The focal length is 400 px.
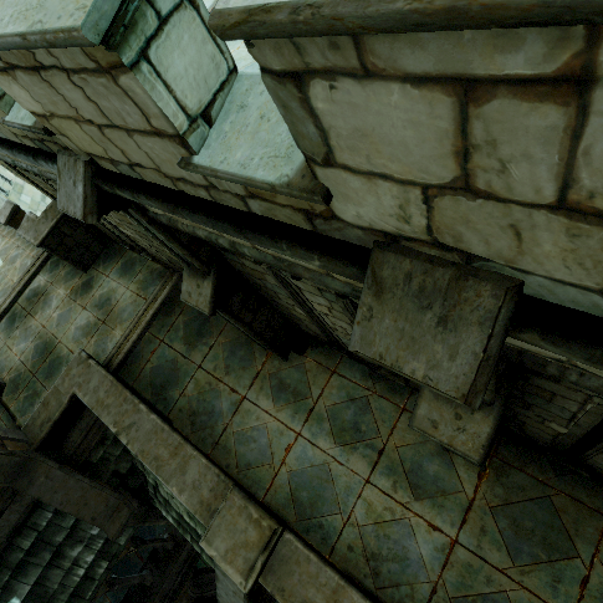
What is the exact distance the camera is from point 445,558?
17.4ft

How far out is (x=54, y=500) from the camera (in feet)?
25.6

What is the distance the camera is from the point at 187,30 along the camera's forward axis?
1903 mm

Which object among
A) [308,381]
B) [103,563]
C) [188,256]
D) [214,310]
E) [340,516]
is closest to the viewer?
[188,256]

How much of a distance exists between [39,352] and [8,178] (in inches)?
885

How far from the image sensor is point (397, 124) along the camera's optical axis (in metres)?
1.19

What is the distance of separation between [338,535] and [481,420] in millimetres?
3549

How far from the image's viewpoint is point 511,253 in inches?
57.7

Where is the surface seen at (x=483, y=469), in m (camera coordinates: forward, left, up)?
(5.16, -2.27, -2.10)

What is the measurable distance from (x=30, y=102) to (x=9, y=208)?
9.96 meters

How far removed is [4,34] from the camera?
199cm

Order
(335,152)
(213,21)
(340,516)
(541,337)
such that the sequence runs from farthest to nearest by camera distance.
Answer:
(340,516), (541,337), (335,152), (213,21)

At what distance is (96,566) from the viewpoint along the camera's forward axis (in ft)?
28.2

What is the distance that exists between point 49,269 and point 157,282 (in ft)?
15.0

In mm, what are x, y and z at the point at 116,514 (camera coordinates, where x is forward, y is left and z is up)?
(8112, 3787, -4328)

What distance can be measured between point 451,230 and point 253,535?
5.34m

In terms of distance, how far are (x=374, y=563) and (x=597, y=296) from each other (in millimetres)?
5446

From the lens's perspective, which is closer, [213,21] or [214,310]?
[213,21]

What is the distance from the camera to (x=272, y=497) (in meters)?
6.42

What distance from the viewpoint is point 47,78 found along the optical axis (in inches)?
90.5

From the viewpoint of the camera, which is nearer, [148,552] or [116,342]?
[116,342]

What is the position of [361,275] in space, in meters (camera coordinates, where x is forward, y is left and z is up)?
(2.05, -0.30, 0.14)

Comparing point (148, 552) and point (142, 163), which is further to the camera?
point (148, 552)
